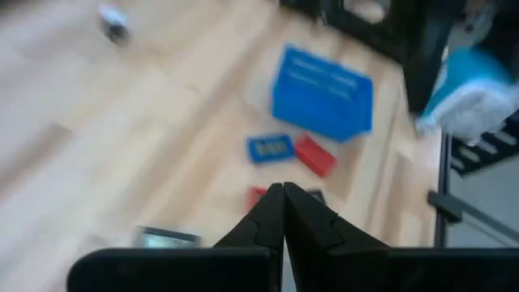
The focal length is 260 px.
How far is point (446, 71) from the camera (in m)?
0.164
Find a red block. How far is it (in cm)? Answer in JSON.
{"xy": [315, 156], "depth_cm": 38.6}
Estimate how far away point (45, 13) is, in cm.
41.0
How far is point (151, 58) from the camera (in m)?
0.419
